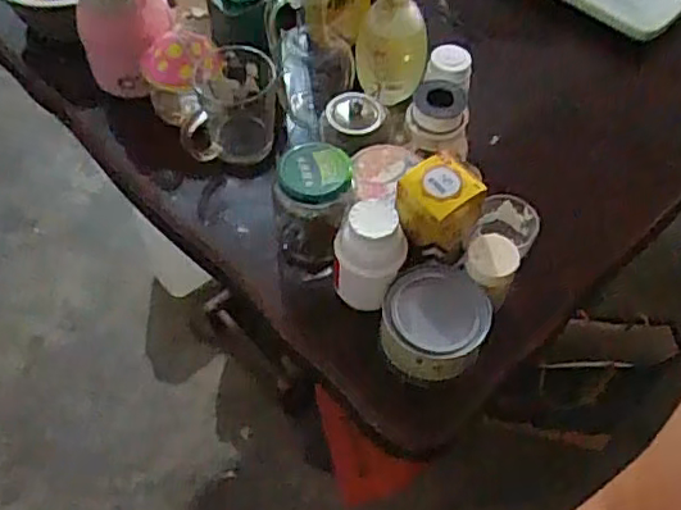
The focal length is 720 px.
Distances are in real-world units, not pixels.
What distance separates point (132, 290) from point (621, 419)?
3.424 ft

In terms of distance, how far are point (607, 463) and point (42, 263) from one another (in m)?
1.247

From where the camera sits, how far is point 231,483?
138.9cm

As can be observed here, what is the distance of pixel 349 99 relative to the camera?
0.775 meters

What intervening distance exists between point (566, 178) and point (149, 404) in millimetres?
928

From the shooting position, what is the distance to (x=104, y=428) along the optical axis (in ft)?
4.764

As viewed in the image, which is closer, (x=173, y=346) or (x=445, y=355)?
(x=445, y=355)

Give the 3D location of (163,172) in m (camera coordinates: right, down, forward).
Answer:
(-0.232, -0.109, 0.954)

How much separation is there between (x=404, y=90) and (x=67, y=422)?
102.6 centimetres

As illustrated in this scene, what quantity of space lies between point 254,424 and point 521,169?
776 millimetres

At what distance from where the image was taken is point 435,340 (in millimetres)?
644

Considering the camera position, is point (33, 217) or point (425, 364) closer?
point (425, 364)

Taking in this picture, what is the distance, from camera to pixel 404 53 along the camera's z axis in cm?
80.3

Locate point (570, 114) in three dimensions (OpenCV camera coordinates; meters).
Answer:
(0.306, -0.187, 0.945)

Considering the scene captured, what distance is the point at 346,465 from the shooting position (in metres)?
1.405

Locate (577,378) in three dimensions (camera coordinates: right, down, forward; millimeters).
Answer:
(402, 209, 1202)

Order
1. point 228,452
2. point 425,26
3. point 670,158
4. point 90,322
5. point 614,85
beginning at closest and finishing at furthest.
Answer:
1. point 425,26
2. point 614,85
3. point 670,158
4. point 228,452
5. point 90,322

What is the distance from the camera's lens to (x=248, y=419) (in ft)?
4.720

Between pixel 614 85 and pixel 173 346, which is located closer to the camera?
pixel 614 85

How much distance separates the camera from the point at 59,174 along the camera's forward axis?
172.5 cm

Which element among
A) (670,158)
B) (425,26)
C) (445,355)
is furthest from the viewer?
(670,158)

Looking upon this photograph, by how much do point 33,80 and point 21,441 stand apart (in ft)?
2.759

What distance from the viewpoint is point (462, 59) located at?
2.566 feet
